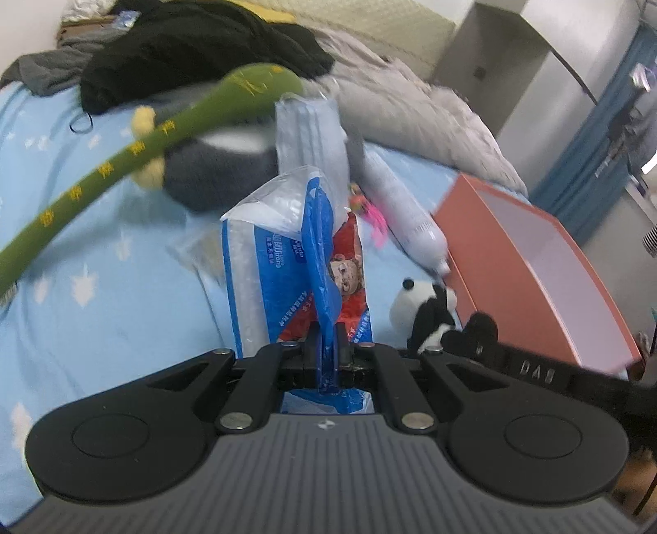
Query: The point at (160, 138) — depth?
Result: About 25.3 cm
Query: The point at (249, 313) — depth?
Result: About 14.1 cm
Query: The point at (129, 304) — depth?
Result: About 22.7 cm
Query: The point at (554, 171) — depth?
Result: About 190.2 cm
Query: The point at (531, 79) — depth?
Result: About 136.4 cm
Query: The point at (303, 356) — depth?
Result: About 10.4 cm
